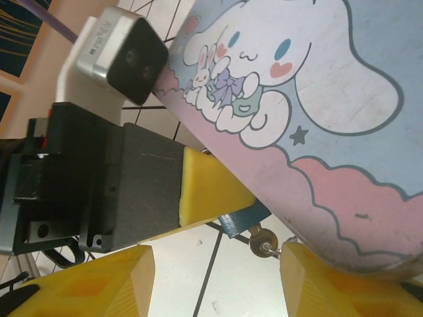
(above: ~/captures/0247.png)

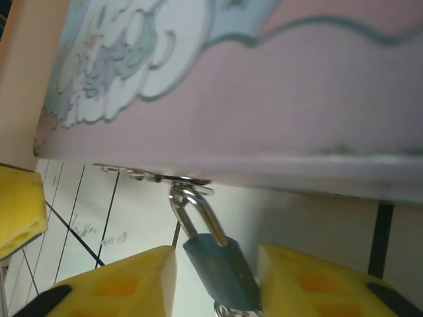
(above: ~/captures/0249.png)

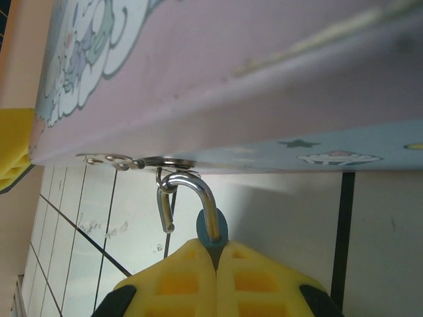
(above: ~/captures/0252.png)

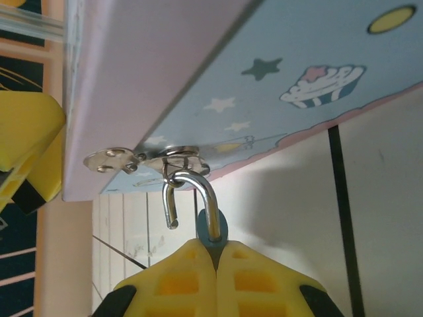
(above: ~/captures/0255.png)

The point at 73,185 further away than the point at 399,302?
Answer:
yes
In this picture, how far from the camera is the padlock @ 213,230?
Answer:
about 9.2 centimeters
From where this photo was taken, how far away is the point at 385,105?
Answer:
about 7.1 centimeters
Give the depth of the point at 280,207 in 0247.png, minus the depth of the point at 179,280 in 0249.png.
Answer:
-6.2 centimeters
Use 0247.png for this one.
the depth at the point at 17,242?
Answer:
about 10.3 centimeters
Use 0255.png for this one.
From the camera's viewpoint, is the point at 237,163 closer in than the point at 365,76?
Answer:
no
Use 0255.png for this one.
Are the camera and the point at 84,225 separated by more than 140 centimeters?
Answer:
no
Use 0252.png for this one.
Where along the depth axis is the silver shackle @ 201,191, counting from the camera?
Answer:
about 9.1 centimeters
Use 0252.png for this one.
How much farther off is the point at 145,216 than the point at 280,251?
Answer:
about 8.4 centimeters
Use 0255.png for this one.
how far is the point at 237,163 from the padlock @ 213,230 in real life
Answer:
about 3.4 centimeters
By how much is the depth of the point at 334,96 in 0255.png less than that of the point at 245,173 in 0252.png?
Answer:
5.2 centimeters
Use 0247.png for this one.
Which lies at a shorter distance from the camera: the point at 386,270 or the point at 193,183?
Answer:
the point at 386,270
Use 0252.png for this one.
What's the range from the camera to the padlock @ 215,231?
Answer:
about 9.2 centimeters
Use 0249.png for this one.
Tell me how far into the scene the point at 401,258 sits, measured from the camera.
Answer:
about 7.4 centimeters
